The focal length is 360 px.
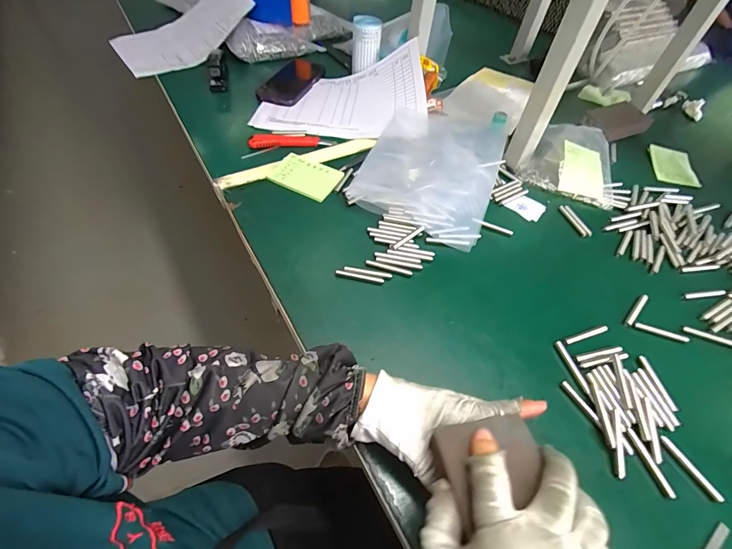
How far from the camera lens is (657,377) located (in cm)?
38.7

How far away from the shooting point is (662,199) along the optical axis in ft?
1.874

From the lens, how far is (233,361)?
0.985 ft

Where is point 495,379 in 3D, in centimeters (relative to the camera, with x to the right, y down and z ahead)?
(13.3, 10.8, 37.3)

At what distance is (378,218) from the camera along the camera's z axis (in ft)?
1.620

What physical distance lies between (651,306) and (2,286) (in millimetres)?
1993

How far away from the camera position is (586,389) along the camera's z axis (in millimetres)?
367

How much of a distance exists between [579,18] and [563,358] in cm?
40.6

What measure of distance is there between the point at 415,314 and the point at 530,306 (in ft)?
0.455

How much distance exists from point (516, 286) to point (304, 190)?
32.0 cm

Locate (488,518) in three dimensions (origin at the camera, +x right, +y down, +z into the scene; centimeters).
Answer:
(7.0, 14.0, 20.8)

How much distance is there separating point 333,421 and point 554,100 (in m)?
0.521

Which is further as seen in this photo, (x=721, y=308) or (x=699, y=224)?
(x=699, y=224)

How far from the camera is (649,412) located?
1.162 feet

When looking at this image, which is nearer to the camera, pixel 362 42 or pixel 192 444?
pixel 192 444

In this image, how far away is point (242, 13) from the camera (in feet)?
2.529

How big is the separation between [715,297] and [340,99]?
0.660m

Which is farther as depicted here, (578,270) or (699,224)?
(699,224)

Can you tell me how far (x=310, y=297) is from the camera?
0.425 metres

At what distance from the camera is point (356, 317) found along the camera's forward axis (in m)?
0.410

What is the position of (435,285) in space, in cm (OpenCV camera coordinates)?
(8.5, 1.3, 44.3)

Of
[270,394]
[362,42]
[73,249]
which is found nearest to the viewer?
[270,394]

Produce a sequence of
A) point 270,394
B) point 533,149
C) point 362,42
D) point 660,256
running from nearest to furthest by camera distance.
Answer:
point 270,394, point 660,256, point 533,149, point 362,42
